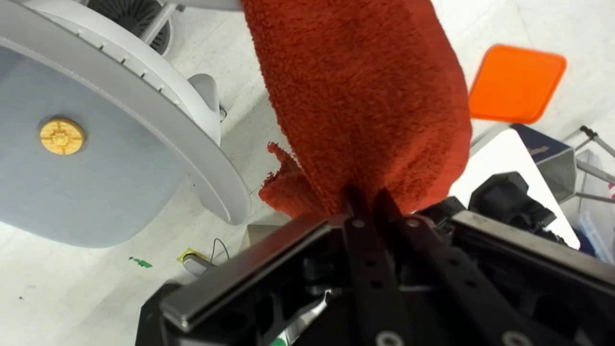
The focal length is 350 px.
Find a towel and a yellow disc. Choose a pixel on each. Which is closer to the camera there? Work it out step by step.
Towel: at (356, 96), depth ≈ 17.1 cm
Yellow disc: at (62, 136), depth ≈ 69.5 cm
Comparison: 17.1 < 69.5
Closer: towel
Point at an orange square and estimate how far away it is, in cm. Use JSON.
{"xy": [518, 84], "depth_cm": 138.9}
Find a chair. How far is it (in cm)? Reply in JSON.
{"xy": [159, 110], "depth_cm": 31.2}
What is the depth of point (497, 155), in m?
0.758
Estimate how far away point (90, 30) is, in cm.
58.9
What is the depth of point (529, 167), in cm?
79.1
